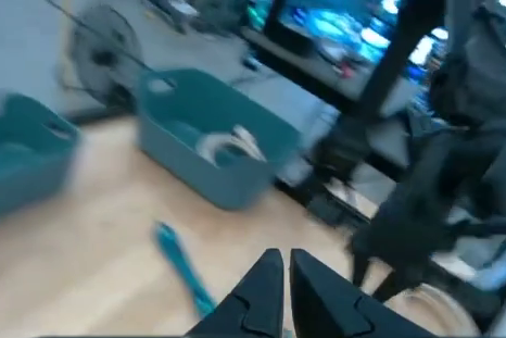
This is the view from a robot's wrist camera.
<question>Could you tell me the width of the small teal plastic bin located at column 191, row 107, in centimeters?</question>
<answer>27.5</answer>
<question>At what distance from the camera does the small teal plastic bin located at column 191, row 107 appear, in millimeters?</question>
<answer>708</answer>
